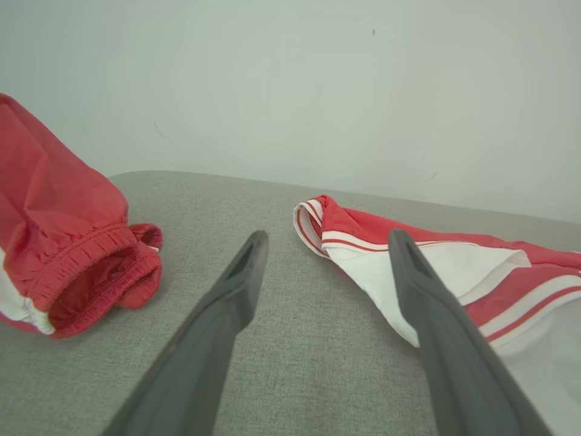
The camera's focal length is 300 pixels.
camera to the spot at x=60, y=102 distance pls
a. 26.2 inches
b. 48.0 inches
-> a
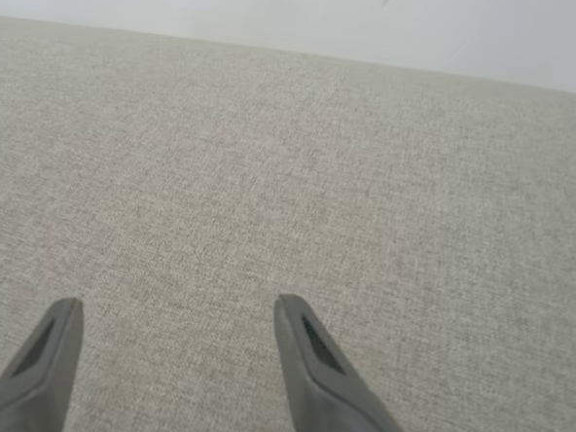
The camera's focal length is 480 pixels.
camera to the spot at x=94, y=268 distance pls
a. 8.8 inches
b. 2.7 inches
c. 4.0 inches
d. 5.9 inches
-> d
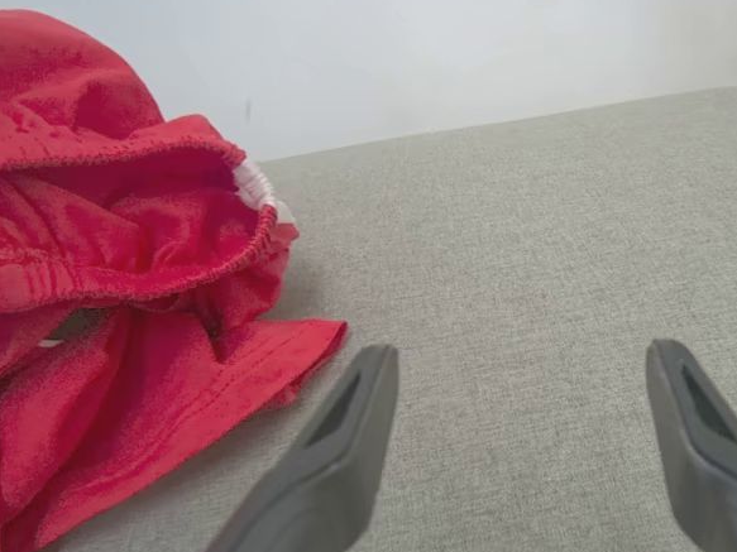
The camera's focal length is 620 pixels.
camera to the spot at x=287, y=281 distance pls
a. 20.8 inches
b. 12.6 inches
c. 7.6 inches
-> b
